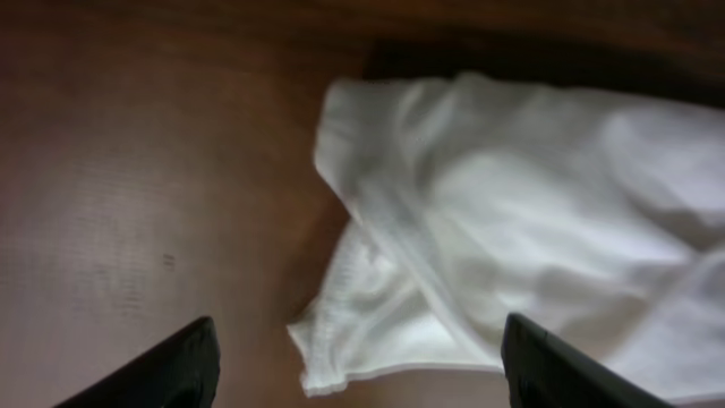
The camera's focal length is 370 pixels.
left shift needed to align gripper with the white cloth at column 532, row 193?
no
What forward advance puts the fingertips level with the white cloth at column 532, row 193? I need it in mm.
~38 millimetres
